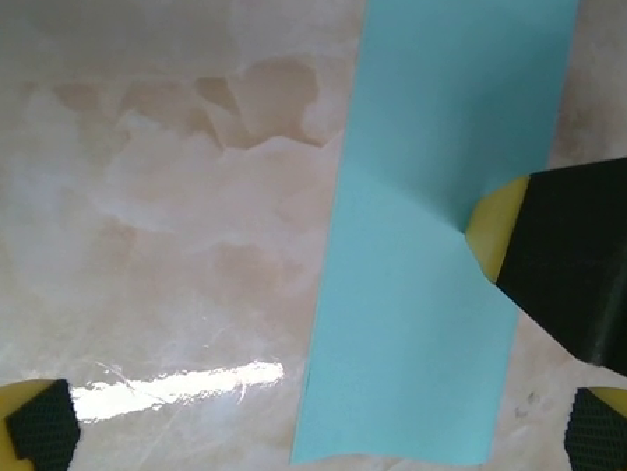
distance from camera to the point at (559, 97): 24.1 cm
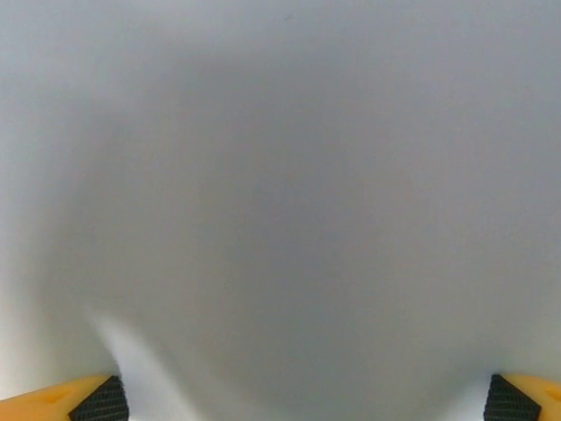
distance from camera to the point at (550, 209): 7.4 cm
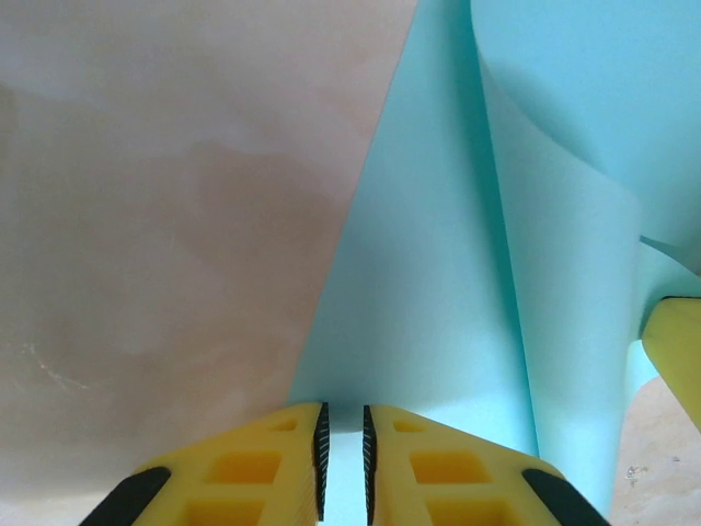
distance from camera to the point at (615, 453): 12.3 cm
